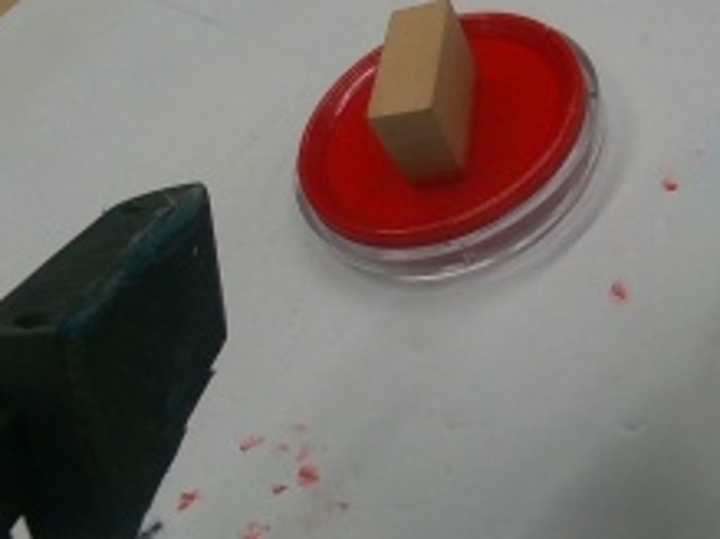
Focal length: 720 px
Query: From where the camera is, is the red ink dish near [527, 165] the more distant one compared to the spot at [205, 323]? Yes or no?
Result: Yes
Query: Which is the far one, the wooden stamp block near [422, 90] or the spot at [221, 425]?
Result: spot at [221, 425]
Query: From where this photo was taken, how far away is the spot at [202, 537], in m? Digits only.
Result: 0.159
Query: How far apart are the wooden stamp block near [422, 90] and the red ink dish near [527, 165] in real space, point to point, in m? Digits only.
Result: 0.029
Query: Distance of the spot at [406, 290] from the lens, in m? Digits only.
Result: 0.171
